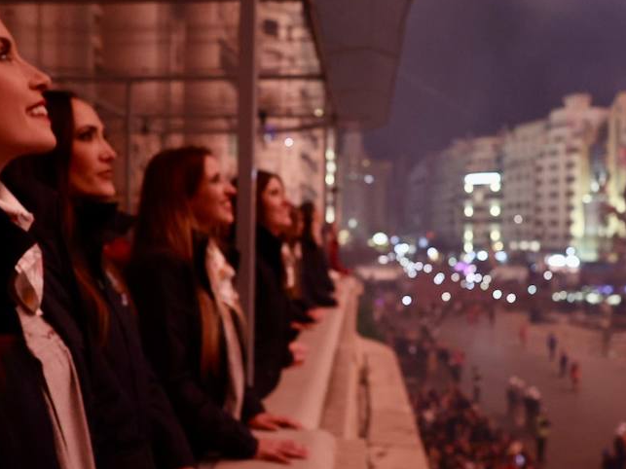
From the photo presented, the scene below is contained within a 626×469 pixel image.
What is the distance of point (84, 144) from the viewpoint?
6.70 feet

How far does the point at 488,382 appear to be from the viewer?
174ft

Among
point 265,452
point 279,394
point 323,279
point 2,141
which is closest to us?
point 2,141

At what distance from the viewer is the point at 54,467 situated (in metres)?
1.13

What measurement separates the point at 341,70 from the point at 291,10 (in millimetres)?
1069

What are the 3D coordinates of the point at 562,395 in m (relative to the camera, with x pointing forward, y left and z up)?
(42.13, -15.73, -10.15)

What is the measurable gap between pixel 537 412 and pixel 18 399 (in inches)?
1253

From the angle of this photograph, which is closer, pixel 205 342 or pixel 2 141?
pixel 2 141

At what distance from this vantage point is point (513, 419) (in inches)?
1094

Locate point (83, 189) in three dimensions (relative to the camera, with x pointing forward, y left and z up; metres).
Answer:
(2.02, 0.67, 0.13)

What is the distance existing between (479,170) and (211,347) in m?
73.5

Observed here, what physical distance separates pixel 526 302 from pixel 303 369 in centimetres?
5058

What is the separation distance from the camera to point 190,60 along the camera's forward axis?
11.1m

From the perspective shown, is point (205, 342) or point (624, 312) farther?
point (624, 312)

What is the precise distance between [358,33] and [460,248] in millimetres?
62821

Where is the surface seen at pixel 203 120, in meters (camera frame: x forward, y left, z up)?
(10.30, 1.62, 1.72)

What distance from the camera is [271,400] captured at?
345 cm

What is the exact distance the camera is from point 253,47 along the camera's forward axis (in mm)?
3043

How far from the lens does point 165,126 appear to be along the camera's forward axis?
8.96 metres

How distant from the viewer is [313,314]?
6770mm

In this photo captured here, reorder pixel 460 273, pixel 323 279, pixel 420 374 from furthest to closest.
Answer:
pixel 460 273
pixel 420 374
pixel 323 279

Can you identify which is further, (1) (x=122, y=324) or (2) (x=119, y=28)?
(2) (x=119, y=28)

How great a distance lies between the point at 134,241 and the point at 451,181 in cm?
7730
